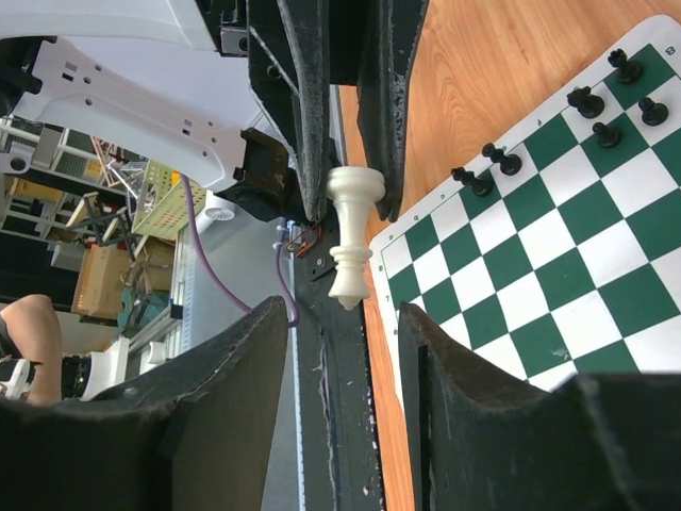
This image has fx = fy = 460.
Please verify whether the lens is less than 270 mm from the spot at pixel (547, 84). No.
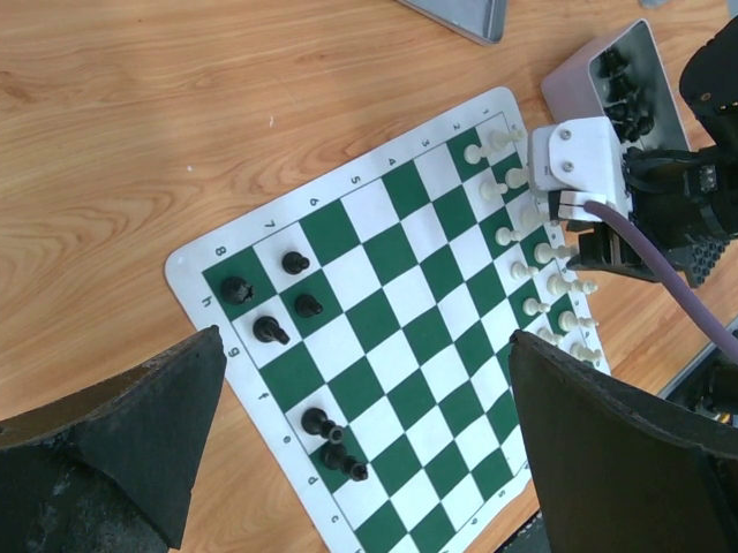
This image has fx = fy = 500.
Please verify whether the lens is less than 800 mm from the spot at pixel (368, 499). Yes.
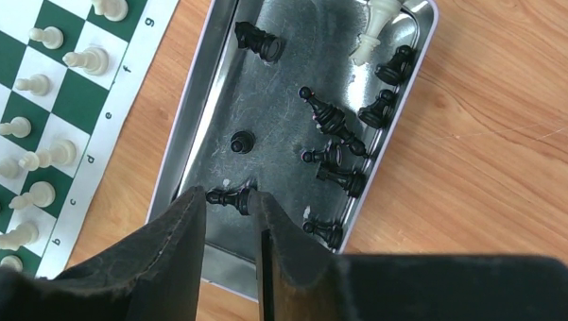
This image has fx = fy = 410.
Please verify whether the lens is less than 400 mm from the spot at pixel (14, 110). Yes.
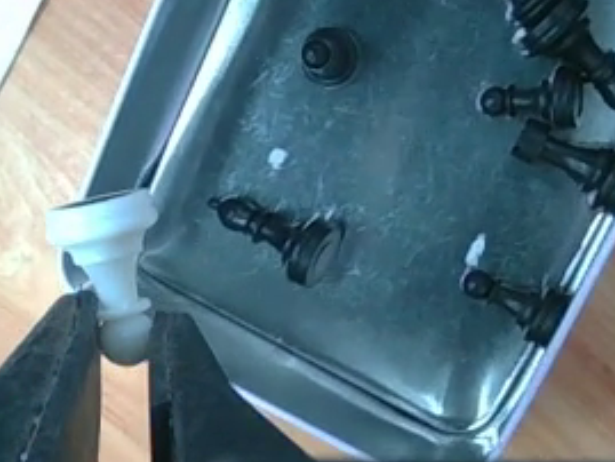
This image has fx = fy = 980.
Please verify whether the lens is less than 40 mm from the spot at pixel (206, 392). No.
